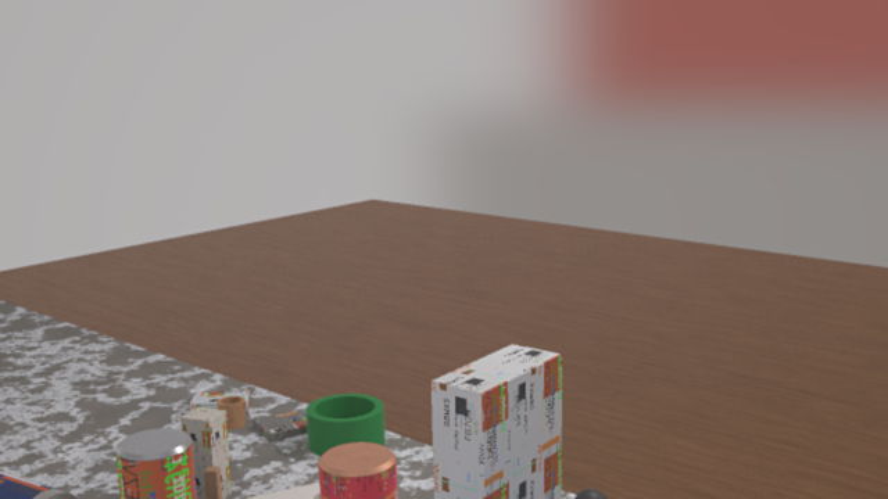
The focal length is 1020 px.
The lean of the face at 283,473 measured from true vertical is 90°.
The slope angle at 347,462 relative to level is 0°.
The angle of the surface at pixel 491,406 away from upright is 0°.
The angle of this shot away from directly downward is 78°.
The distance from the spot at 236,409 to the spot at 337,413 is 13.6 centimeters.
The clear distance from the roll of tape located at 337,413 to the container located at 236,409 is 10.6 centimeters.
